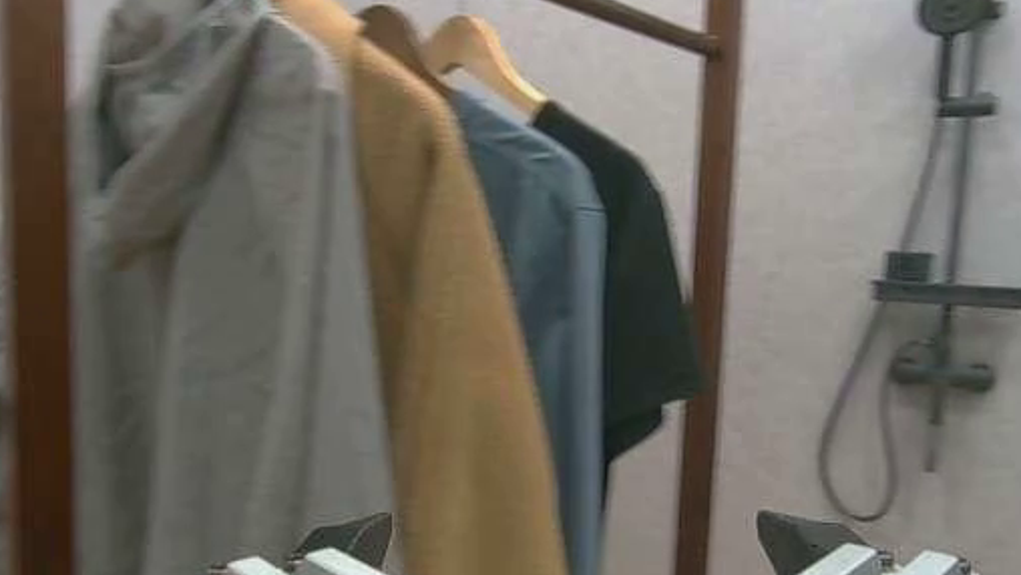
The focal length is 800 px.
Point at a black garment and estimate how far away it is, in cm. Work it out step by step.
Pixel: (650, 350)
Edge pixels: (591, 128), (656, 429)
Size in pixels = sqrt((656 - 591)^2 + (429 - 128)^2) = 308 px
Real size: about 24.9 cm
Depth = focal length * real size / size in pixels = 800 * 24.9 / 308 = 64.7 cm
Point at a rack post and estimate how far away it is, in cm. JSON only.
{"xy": [39, 246], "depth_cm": 51.3}
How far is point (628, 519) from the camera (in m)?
1.996
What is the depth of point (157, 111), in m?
0.481
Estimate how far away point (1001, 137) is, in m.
1.568
